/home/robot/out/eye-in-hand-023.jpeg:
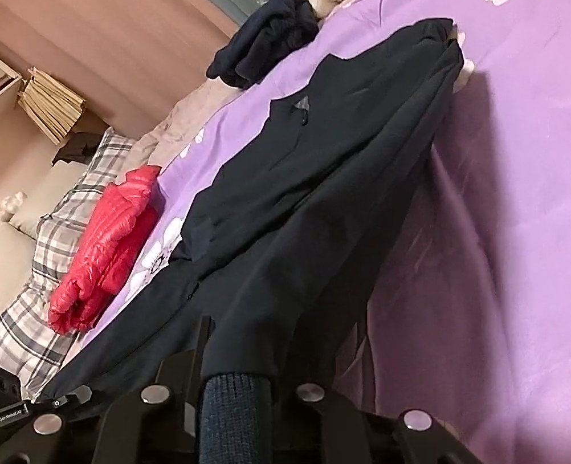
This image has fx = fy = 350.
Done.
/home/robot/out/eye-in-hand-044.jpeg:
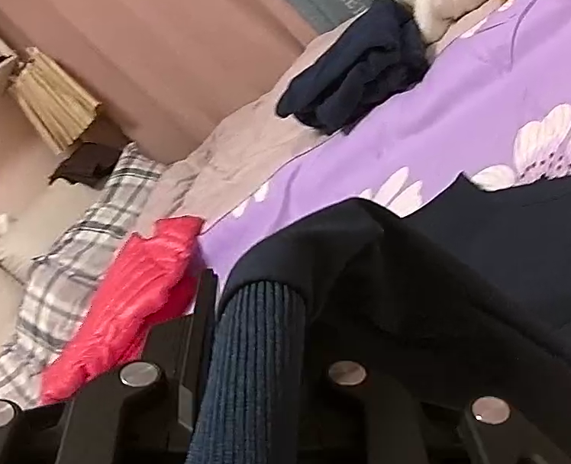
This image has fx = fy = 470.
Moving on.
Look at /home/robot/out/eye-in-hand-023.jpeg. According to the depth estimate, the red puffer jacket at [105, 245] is 86.8cm from the camera.
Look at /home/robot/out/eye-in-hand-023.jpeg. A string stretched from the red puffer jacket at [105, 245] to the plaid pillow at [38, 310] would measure 42.5cm.
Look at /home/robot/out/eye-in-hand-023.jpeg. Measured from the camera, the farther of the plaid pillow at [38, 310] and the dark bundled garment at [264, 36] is the plaid pillow.
